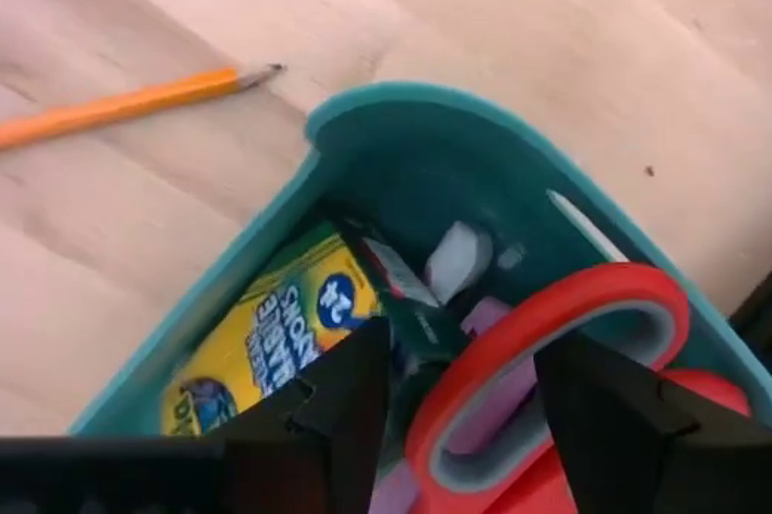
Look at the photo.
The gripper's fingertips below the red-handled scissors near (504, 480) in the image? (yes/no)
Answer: No.
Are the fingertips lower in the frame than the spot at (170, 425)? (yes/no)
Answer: No.
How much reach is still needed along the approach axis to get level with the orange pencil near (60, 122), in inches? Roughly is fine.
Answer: 3 in forward.
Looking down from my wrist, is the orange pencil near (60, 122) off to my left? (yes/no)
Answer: yes
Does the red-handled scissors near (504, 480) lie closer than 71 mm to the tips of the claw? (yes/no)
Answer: yes
